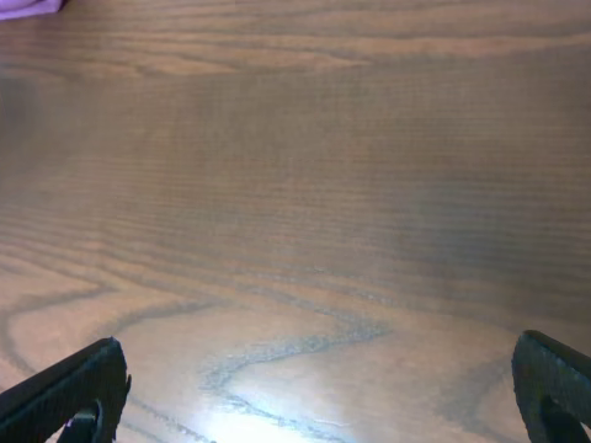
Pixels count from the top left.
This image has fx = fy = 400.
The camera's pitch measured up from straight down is 25 degrees.
